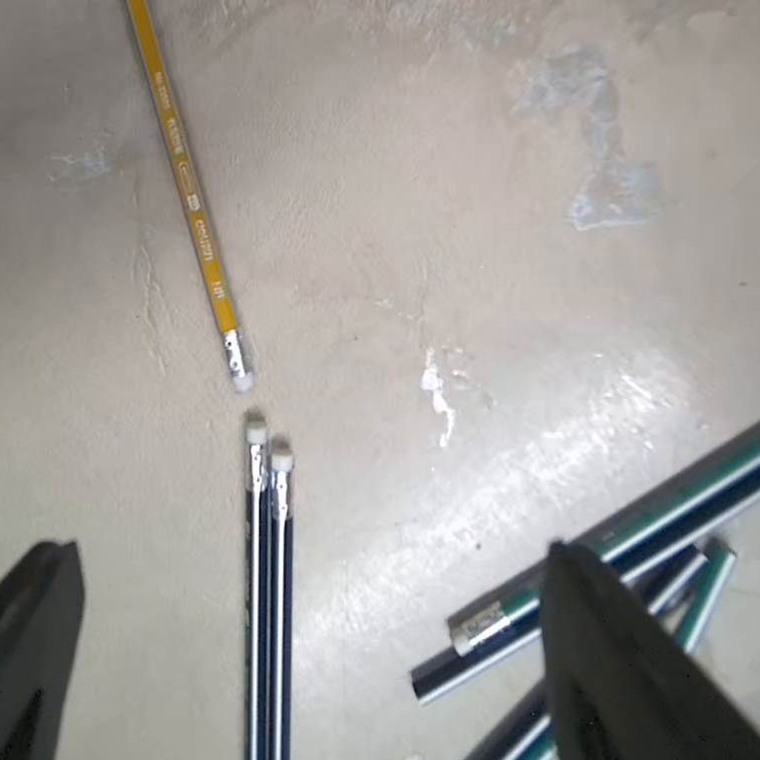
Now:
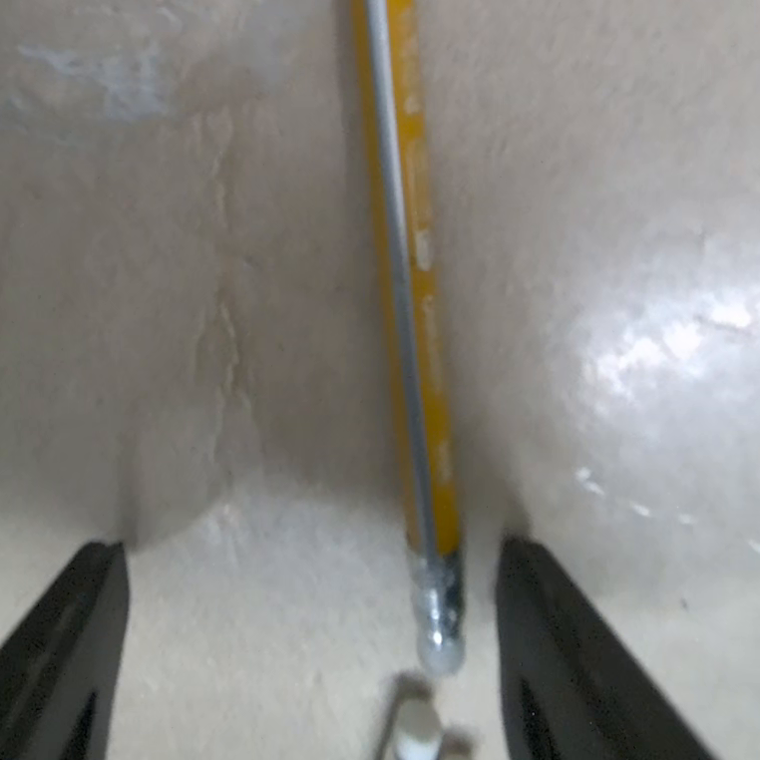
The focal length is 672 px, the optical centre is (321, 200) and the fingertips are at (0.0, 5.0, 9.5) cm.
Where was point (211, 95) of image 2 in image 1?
[126, 160]
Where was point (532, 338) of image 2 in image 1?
[255, 227]
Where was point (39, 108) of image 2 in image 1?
[60, 179]
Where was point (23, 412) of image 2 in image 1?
[61, 318]
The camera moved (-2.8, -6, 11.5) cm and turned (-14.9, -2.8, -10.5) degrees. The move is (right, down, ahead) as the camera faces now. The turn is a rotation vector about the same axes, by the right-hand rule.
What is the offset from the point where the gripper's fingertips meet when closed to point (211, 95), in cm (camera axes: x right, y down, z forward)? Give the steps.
In image 1: (126, 160)
Lens distortion: small
With the camera's turn undone = (126, 160) rotated by (14.9, 2.8, 10.5) degrees = (178, -54)
Shift in y = -54 - 95 = -149 px
Pixels from centre = -54 - 200 = -254 px
Depth = (focal length * move down - pixels from centre * move ahead) / shift = (672 * (-6) - (-254) * 11.5) / (-149) = (-4032 - (-2921)) / (-149) = -1111 / (-149) = 7.5 cm
Right of the camera = (x - centre x) * depth / focal length = (211 - 321) * 7.5 / 672 = -1.2 cm
Down from the camera = (y - centre y) * depth / focal length = (95 - 200) * 7.5 / 672 = -1.2 cm
From the fingertips = (right, down, depth) - fingertips = (-1.2, -1.2, 7.5) - (0.0, 5.0, 9.5) = (-1.2, -6.2, -2.0) cm
If I closed now, would that point be between the fingertips? no
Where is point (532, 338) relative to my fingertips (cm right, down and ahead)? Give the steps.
In image 1: (255, 227)
Lens distortion: small
With the camera's turn undone = (255, 227) rotated by (14.9, 2.8, 10.5) degrees = (299, 41)
Shift in y = 41 - 338 = -297 px
Pixels from centre = 41 - 200 = -159 px
Depth = (focal length * move down - pixels from centre * move ahead) / shift = (672 * (-6) - (-159) * 11.5) / (-297) = (-4032 - (-1828.5)) / (-297) = -2203.5 / (-297) = 7.4 cm
Right of the camera = (x - centre x) * depth / focal length = (532 - 321) * 7.4 / 672 = 2.3 cm
Down from the camera = (y - centre y) * depth / focal length = (338 - 200) * 7.4 / 672 = 1.5 cm
From the fingertips = (right, down, depth) - fingertips = (2.3, 1.5, 7.4) - (0.0, 5.0, 9.5) = (2.3, -3.5, -2.1) cm
If I closed now, would that point be between the fingertips? no
